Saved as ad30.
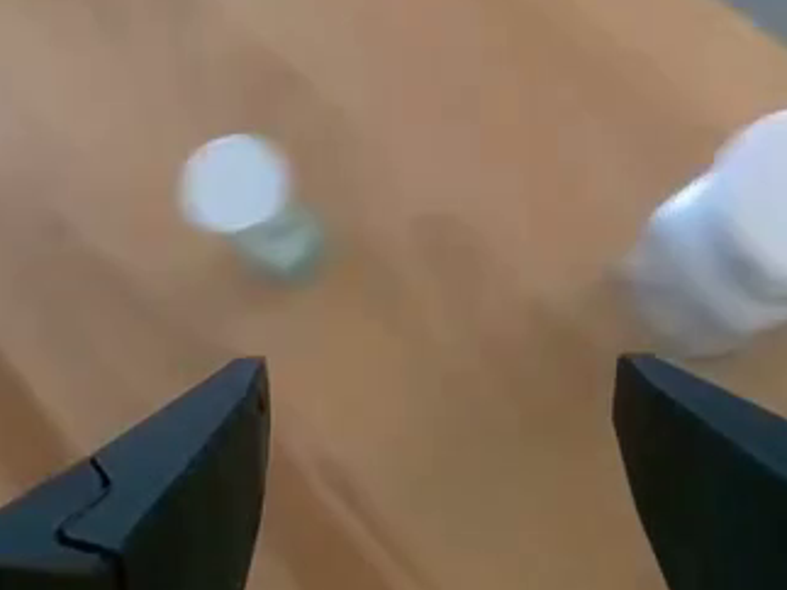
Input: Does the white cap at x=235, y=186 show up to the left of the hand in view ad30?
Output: Yes
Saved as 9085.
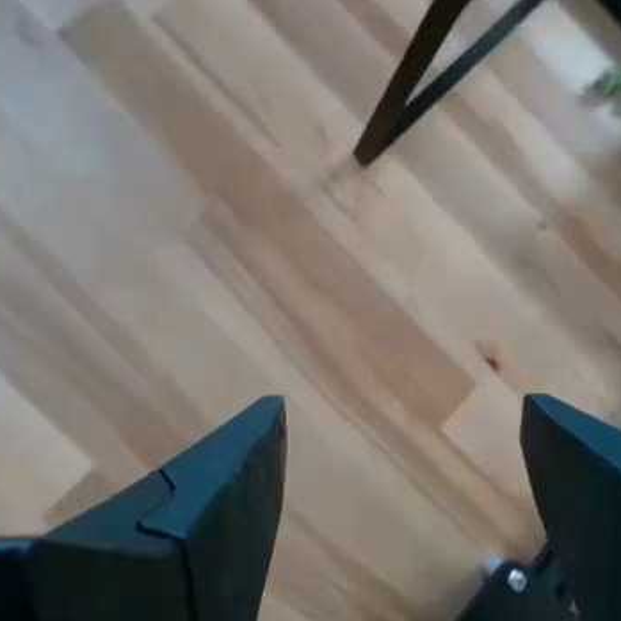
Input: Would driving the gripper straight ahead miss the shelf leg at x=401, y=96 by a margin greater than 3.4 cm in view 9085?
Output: Yes
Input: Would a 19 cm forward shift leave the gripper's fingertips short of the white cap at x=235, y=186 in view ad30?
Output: No
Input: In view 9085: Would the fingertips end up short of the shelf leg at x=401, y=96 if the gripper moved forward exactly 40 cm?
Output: No
